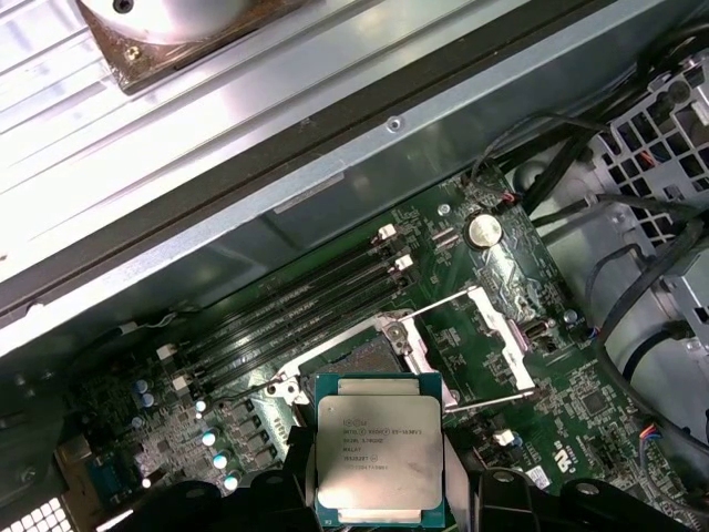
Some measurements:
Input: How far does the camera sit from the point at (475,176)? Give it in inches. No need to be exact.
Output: Roughly 11 inches
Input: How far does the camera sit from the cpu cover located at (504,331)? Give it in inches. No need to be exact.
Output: Roughly 9 inches
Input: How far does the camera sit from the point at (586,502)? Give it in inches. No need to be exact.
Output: Roughly 4 inches
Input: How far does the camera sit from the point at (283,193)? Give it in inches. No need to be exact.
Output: Roughly 5 inches
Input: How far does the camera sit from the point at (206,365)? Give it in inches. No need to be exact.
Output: Roughly 10 inches
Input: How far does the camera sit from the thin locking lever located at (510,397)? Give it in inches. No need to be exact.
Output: Roughly 10 inches
